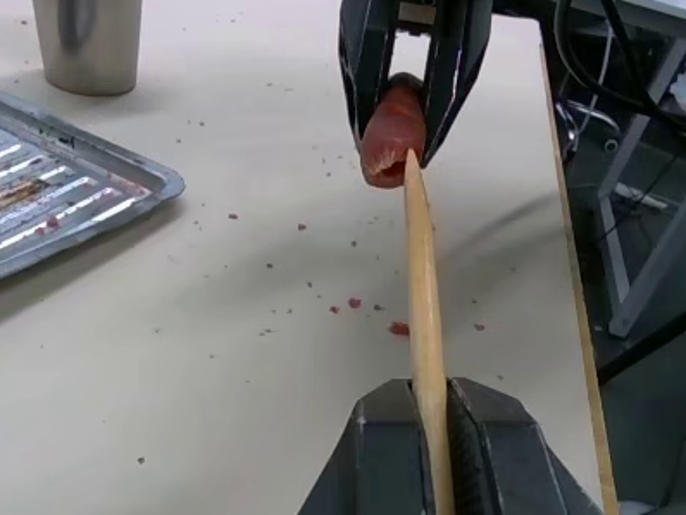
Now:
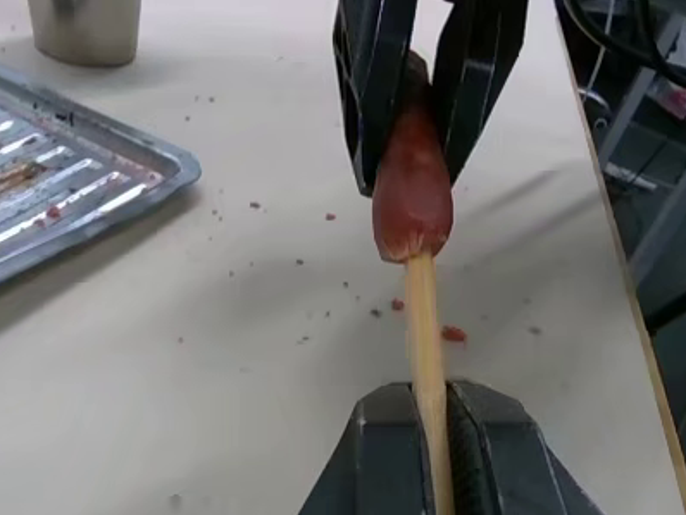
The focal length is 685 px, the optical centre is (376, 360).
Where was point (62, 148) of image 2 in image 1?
[64, 168]
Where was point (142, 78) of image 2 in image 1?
[140, 105]
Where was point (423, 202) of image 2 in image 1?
moved
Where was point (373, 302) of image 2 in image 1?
[332, 300]
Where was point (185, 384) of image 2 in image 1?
[158, 367]
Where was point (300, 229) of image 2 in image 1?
[273, 238]
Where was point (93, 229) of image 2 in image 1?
[85, 235]
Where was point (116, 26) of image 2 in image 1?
[117, 59]
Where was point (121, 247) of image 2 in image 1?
[110, 252]
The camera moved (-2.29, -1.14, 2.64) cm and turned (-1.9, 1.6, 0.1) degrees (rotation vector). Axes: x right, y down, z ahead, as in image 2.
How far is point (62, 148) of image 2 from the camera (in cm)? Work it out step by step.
In image 1: (64, 168)
Lens distortion: small
Without the rotation = (64, 168) rotated by (1.9, -1.6, -0.1) degrees = (37, 141)
Disparity in x = 37 − 62 = -25 px
Pixels from centre = 37 − 376 = -339 px
Depth = (focal length × move right − pixels from centre × move ahead) ÷ disparity = (685 × (-2.29) − (-339) × 2.64) ÷ (-25) = (-1568.65 − (-894.96)) ÷ (-25) = -673.69 ÷ (-25) = 26.9 cm
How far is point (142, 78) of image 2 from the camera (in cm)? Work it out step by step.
In image 1: (140, 105)
Lens distortion: small
Without the rotation = (140, 105) rotated by (1.9, -1.6, -0.1) degrees = (115, 76)
Disparity in x = 115 − 142 = -27 px
Pixels from centre = 115 − 376 = -261 px
Depth = (focal length × move right − pixels from centre × move ahead) ÷ disparity = (685 × (-2.29) − (-261) × 2.64) ÷ (-27) = (-1568.65 − (-689.04)) ÷ (-27) = -879.61 ÷ (-27) = 32.6 cm
